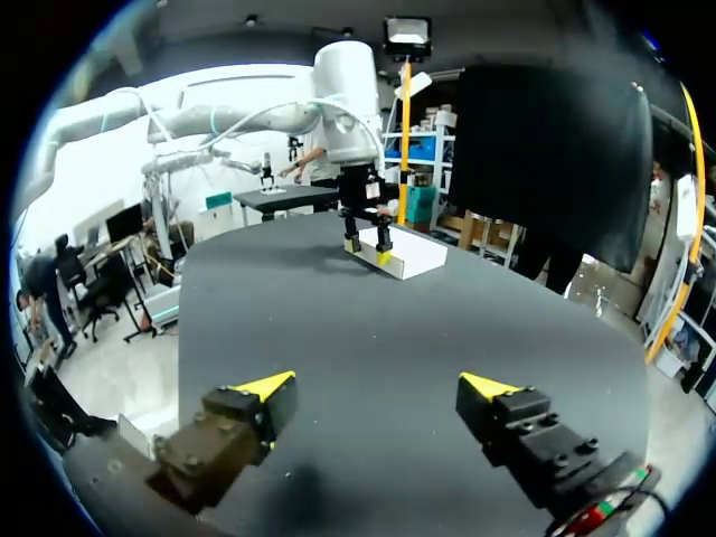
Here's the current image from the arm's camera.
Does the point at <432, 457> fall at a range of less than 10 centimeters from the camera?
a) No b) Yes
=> a
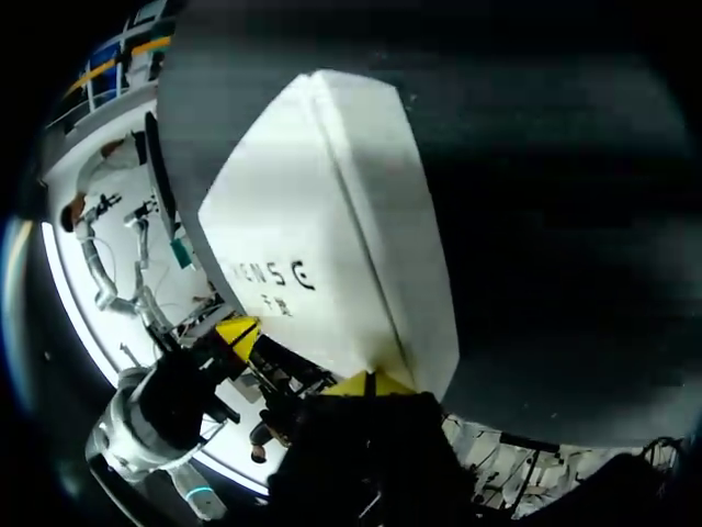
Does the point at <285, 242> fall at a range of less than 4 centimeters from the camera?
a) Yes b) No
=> b
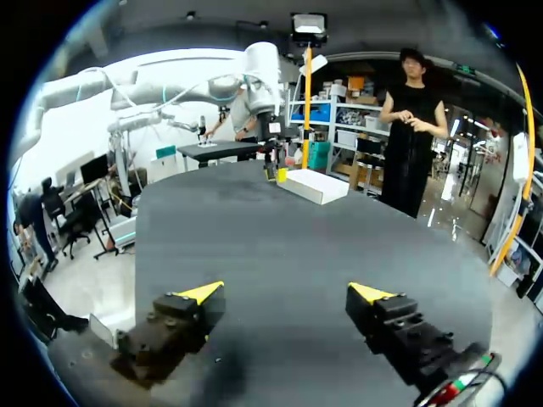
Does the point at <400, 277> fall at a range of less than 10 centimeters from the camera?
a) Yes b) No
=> b
